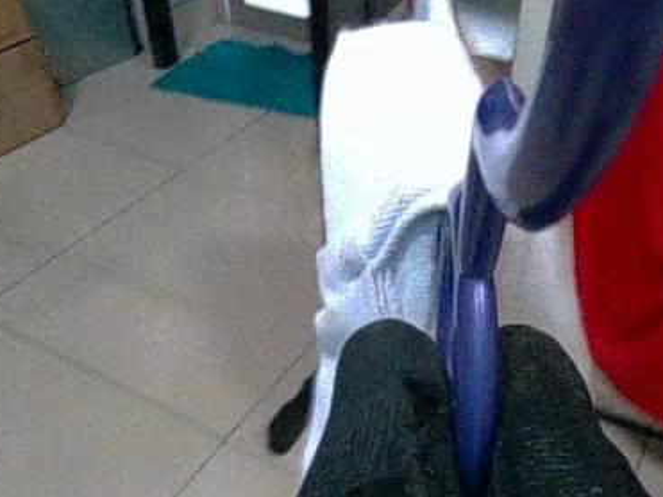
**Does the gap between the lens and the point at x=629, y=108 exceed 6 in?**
no

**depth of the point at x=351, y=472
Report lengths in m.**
0.064 m

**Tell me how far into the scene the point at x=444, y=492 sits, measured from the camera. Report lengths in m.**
0.063 m

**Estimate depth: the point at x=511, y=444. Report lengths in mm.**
67 mm

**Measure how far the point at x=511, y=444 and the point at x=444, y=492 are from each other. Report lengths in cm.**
0.9 cm

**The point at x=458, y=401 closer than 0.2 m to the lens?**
yes

